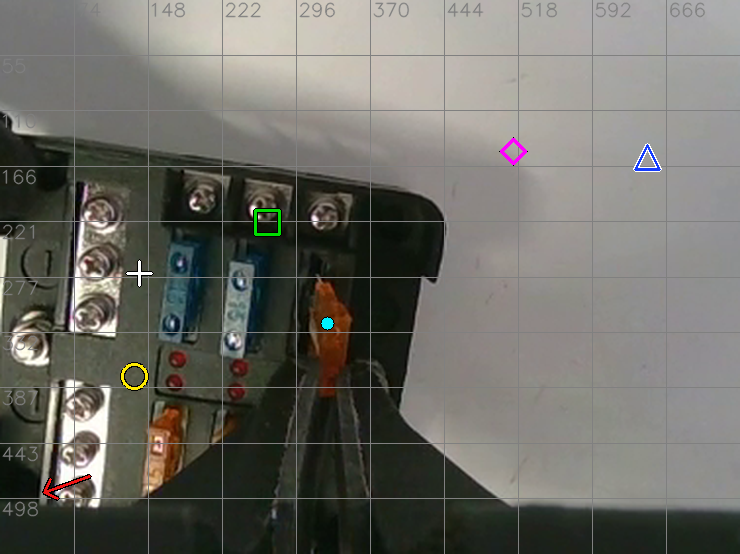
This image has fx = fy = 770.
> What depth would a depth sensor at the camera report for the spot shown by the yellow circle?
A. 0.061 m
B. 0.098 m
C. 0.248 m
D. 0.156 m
D.
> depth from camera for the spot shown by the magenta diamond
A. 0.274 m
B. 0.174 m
B.
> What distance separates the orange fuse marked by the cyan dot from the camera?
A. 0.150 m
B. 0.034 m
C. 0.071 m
A.
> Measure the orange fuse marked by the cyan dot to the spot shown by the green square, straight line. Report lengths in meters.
0.024 m.
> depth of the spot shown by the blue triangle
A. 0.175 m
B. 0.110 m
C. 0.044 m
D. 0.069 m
A.
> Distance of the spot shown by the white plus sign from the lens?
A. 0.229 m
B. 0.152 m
B.
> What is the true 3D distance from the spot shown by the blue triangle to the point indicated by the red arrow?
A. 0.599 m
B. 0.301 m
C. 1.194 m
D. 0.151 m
D.
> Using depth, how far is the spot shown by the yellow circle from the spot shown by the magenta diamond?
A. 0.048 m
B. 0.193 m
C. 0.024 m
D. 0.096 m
D.
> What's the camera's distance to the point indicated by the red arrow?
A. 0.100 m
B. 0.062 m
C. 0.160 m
C.
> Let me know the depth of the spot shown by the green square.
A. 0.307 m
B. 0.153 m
B.
